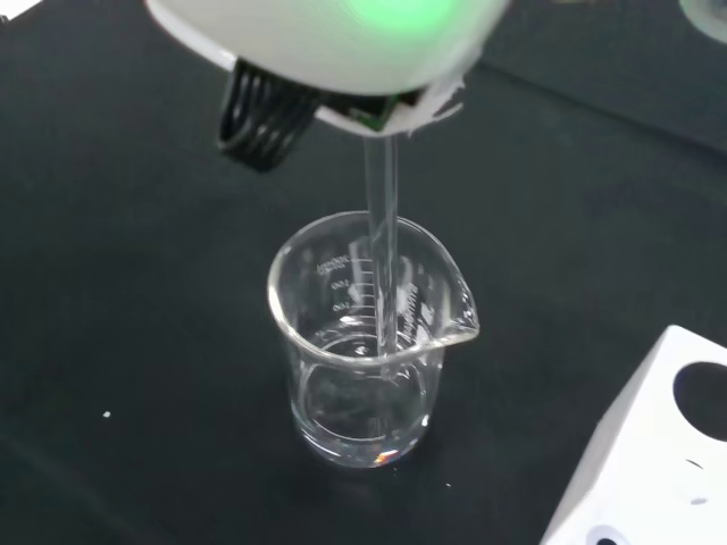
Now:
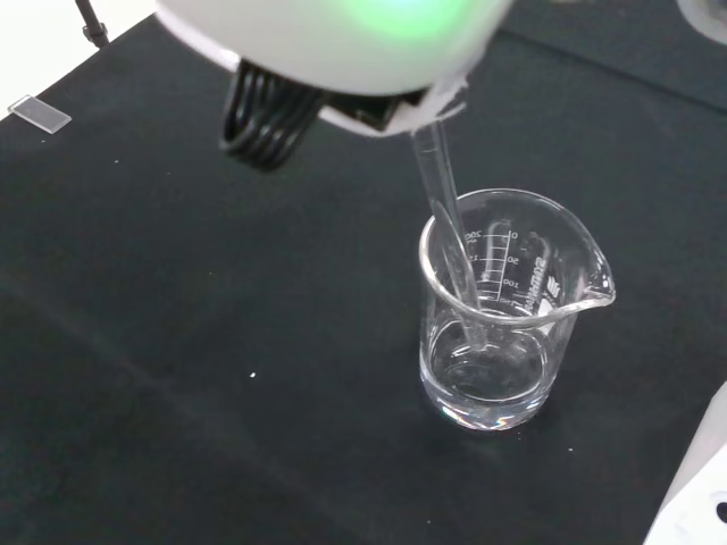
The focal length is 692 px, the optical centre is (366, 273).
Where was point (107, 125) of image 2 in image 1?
out of view
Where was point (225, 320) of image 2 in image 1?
[80, 352]
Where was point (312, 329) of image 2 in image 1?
[179, 360]
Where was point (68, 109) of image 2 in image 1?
out of view
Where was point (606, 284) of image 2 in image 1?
[469, 317]
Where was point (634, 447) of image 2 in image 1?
[516, 481]
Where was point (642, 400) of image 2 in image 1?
[526, 428]
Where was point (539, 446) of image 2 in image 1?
[417, 484]
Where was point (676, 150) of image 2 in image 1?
[570, 160]
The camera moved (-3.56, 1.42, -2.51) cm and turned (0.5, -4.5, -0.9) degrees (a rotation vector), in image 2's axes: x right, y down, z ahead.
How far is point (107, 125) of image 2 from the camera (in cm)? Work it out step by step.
In image 1: out of view, so can't triangulate
Estimated depth ≈ 46.6 cm
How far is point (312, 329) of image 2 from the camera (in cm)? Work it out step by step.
In image 1: (179, 360)
Lens distortion: small
Without the rotation = (179, 360) rotated by (-0.5, 4.5, 0.9) degrees = (235, 362)
Disparity in x = 235 - 312 = -77 px
Pixels from centre = 235 - 366 = -131 px
Depth = (focal length × move right - pixels from centre × move ahead) / disparity = (692 × (-3.56) - (-131) × (-2.51)) / (-77) = (-2463.52 - 328.81) / (-77) = -2792.33 / (-77) = 36.3 cm
